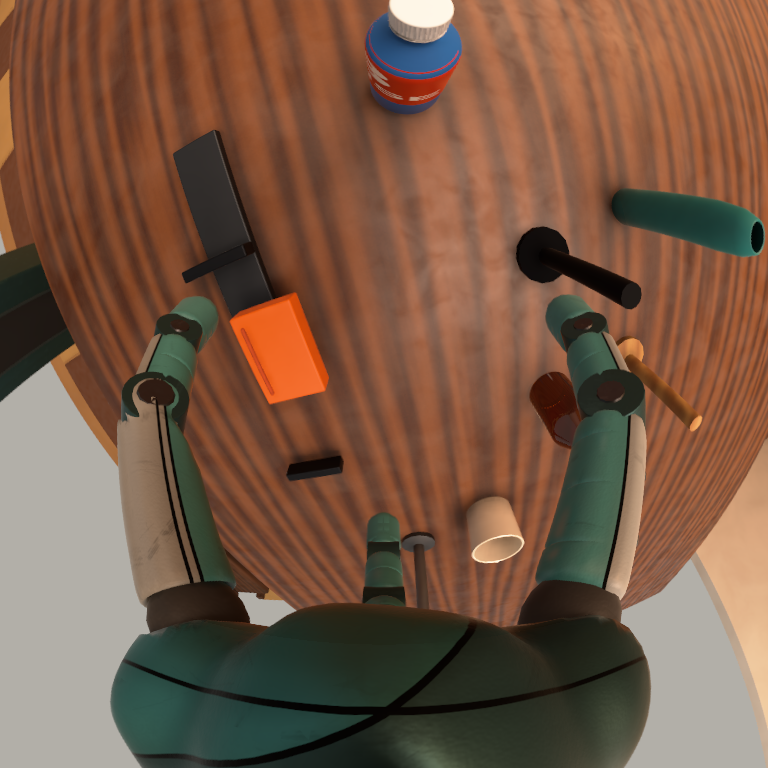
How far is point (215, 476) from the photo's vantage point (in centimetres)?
43.7

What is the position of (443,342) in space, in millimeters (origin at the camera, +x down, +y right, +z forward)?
(-42, 60, 330)

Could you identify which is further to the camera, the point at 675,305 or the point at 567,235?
the point at 675,305

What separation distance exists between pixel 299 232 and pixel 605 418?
11.22 inches

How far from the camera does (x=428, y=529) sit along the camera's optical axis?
49.4 cm

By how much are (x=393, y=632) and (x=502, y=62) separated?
36.4 cm

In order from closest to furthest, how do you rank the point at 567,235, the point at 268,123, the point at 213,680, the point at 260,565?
1. the point at 213,680
2. the point at 268,123
3. the point at 567,235
4. the point at 260,565

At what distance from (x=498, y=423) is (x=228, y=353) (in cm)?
32.3

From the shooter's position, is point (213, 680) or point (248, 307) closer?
point (213, 680)

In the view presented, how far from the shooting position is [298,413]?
1.232 ft

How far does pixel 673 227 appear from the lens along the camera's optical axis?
0.173 m

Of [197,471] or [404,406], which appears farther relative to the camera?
[404,406]

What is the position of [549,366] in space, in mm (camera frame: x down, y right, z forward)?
(-20, 187, 343)

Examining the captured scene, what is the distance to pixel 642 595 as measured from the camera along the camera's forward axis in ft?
2.870

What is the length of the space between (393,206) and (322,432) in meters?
0.262

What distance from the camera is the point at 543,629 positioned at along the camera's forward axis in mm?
35

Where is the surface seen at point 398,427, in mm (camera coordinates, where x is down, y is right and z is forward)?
(51, 17, 385)

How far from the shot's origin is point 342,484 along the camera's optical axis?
43.7 centimetres

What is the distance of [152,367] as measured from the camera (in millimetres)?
74

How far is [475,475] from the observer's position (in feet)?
1.407

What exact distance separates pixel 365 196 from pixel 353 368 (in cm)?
17.2

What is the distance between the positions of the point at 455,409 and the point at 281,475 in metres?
0.250

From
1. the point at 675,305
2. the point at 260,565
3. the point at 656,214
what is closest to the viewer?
the point at 656,214
